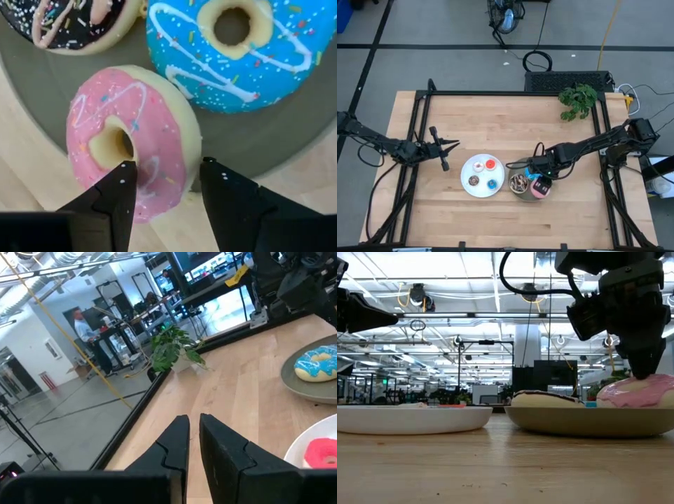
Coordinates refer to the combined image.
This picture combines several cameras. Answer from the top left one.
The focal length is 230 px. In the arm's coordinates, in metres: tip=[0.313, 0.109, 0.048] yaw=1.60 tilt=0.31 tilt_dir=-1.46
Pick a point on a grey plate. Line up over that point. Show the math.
Grey plate: pixel (272, 133)
Spot straight below the gripper: (167, 165)
Error right in the picture ≈ 0.051 m
Error up in the picture ≈ 0.008 m
Picture right, in the arm's axes = (cos(yaw), sin(yaw)) = (cos(1.60), sin(1.60)) = (-0.029, 1.000)
Picture up, in the arm's axes = (-sin(yaw), cos(yaw)) = (-1.000, -0.029)
Move = error right × picture right + error up × picture up = 0.051 × (-0.029, 1.000) + 0.008 × (-1.000, -0.029) = (-0.009, 0.051) m
Goal = tip + move = (0.313, 0.109) + (-0.009, 0.051) = (0.304, 0.160) m
Distance to move = √((-0.009)² + 0.051²) = 0.052 m
Already lined up (within 0.02 m)? 0.052 ≥ 0.02, so no
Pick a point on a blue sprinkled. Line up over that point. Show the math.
Blue sprinkled: pixel (240, 48)
Spot straight below the gripper: (167, 165)
Error right in the picture ≈ 0.027 m
Error up in the picture ≈ 0.053 m
Picture right, in the arm's axes = (cos(yaw), sin(yaw)) = (cos(1.60), sin(1.60)) = (-0.029, 1.000)
Picture up, in the arm's axes = (-sin(yaw), cos(yaw)) = (-1.000, -0.029)
Move = error right × picture right + error up × picture up = 0.027 × (-0.029, 1.000) + 0.053 × (-1.000, -0.029) = (-0.054, 0.025) m
Goal = tip + move = (0.313, 0.109) + (-0.054, 0.025) = (0.259, 0.134) m
Distance to move = √((-0.054)² + 0.025²) = 0.060 m
Already lined up (within 0.02 m)? 0.060 ≥ 0.02, so no
